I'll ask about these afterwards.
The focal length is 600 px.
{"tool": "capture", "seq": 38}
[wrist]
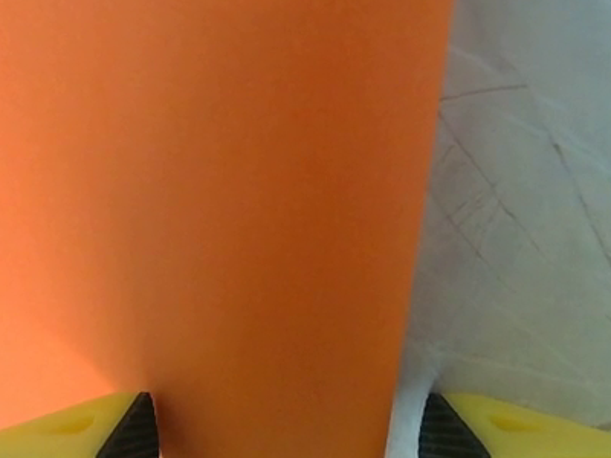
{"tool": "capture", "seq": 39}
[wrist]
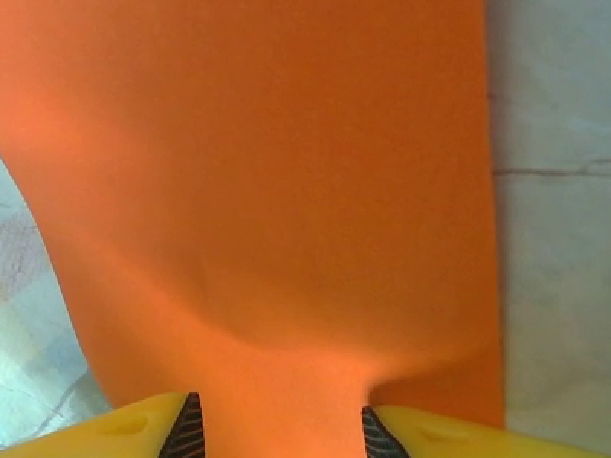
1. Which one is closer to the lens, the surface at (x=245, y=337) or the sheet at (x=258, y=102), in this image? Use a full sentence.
Of the surface at (x=245, y=337) and the sheet at (x=258, y=102), the shallower in depth is the sheet at (x=258, y=102).
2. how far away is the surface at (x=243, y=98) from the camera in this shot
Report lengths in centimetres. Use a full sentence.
The surface at (x=243, y=98) appears at a camera distance of 6.9cm.
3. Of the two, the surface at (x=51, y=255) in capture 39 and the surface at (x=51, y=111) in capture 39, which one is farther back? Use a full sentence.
Measured from the camera, the farther of the surface at (x=51, y=255) in capture 39 and the surface at (x=51, y=111) in capture 39 is the surface at (x=51, y=255) in capture 39.
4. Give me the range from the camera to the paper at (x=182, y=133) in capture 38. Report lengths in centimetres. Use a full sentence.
The paper at (x=182, y=133) in capture 38 appears at a camera distance of 8.4cm.
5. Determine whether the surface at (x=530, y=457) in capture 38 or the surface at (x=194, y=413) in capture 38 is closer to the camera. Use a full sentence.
Weighing the surface at (x=530, y=457) in capture 38 against the surface at (x=194, y=413) in capture 38 for camera distance, the nearer is the surface at (x=530, y=457) in capture 38.
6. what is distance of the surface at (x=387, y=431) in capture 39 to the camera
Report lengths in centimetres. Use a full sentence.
Relative to the camera, the surface at (x=387, y=431) in capture 39 sits at a depth of 8.0cm.
